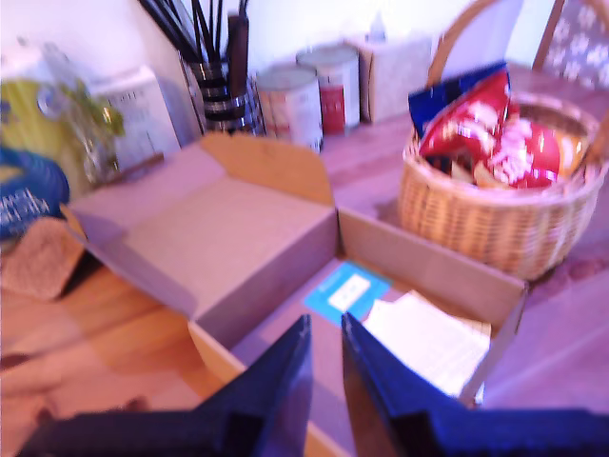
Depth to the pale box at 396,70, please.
roughly 70.0 centimeters
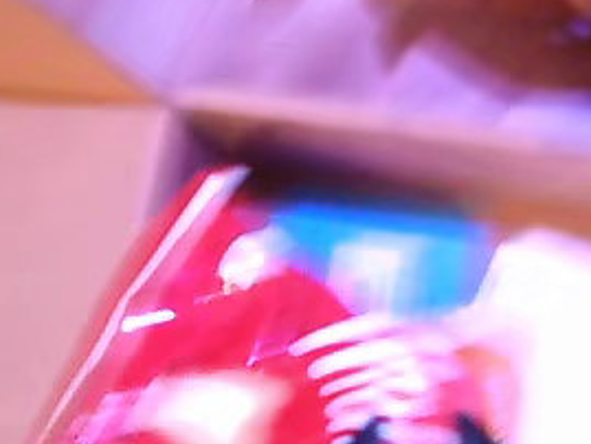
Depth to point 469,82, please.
roughly 31.6 centimeters
